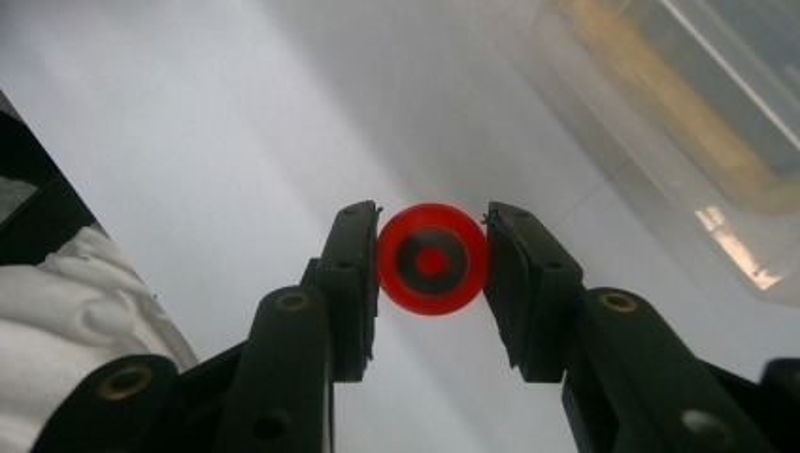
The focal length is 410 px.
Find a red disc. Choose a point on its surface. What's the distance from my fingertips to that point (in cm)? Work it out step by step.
Where the fingertips would meet: pixel (431, 257), depth: about 11.2 cm
Red disc: pixel (431, 216), depth: about 8.7 cm
Forward = object depth - fingertip depth = 8.7 - 11.2 = -2.5 cm
Right of the fingertips: about -0.2 cm
Down from the fingertips: about -1.1 cm
Straight-line distance = sqrt(forward^2 + right^2 + down^2) = sqrt((-2.5)^2 + (-0.2)^2 + (-1.1)^2) = 2.7 cm
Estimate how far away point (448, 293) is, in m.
0.091
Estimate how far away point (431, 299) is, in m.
0.091
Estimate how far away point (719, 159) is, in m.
0.215
